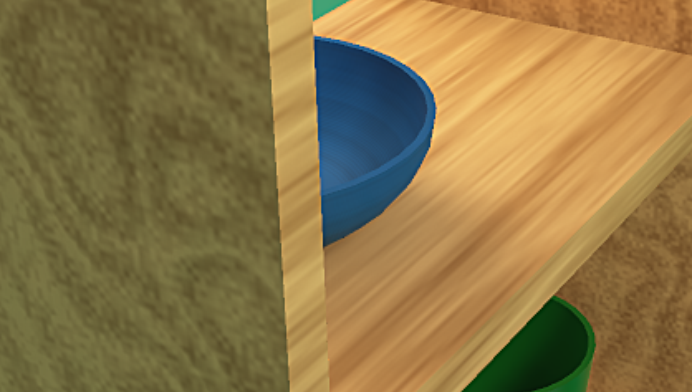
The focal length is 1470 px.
Input: what's the real distance the surface at (560, 242) to the surface at (664, 200)
In inches, please.
Output: 7.4 inches.
Input: am i right that the surface at (330, 45) is further from camera than the surface at (664, 200)
(yes/no)
Output: No.
Input: Estimate depth: the surface at (451, 260). In inches, please.
Output: 19.1 inches.
Input: Estimate how far from the lens the surface at (166, 32) is. In inches, please.
Output: 13.1 inches.
Input: Please compare the surface at (192, 138) and the surface at (477, 384) and say which is nearer to the camera.
Output: The surface at (192, 138).
Input: How far back from the lens is the surface at (560, 242) (inches)?
Output: 19.4 inches.
Input: Next, the distance between the surface at (477, 384) and the surface at (166, 32). In inches, please.
Output: 15.7 inches.
